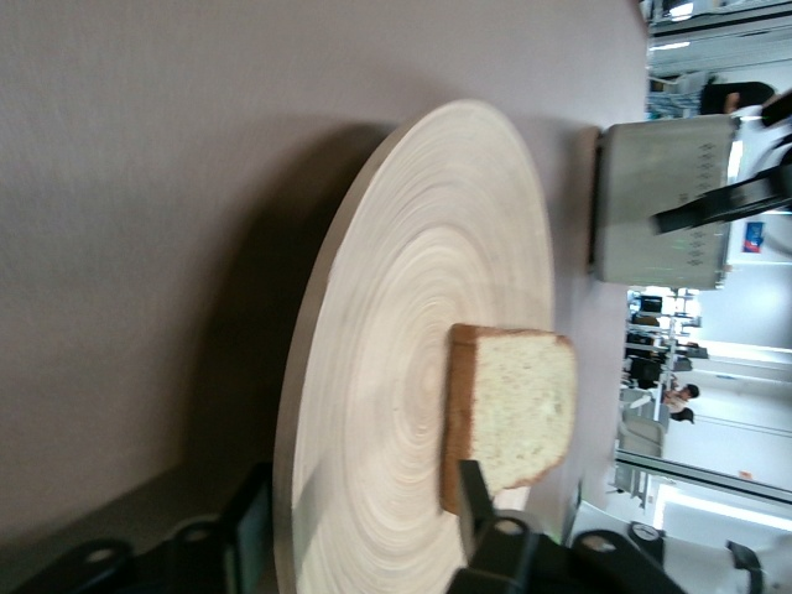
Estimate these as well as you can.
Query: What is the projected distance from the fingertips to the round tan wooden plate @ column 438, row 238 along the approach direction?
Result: About 9.7cm along the axis.
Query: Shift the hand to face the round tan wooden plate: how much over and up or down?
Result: Roughly 3.1cm right and 8.8cm up.
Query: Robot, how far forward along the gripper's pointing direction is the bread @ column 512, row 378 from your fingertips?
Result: Around 15.1cm to go.
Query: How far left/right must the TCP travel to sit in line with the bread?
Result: Should be 8.4cm right.
